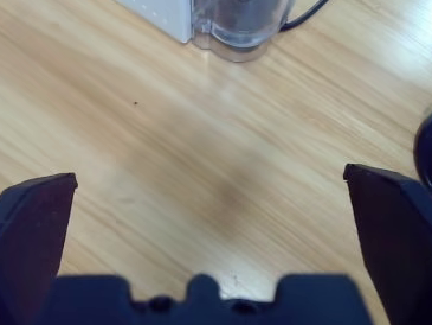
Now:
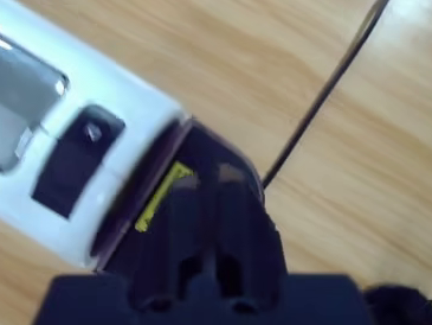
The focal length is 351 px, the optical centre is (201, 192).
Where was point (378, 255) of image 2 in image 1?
out of view
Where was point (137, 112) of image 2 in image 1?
out of view
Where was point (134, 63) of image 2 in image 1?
out of view
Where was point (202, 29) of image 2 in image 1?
out of view
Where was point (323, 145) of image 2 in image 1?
out of view
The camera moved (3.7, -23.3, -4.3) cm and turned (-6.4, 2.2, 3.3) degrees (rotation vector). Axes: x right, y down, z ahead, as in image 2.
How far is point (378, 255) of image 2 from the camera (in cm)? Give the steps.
Same point in image 1: out of view, so can't triangulate
Estimated depth ≈ 37.6 cm
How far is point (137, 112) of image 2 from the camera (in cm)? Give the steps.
Same point in image 1: out of view, so can't triangulate
Estimated depth ≈ 15.6 cm
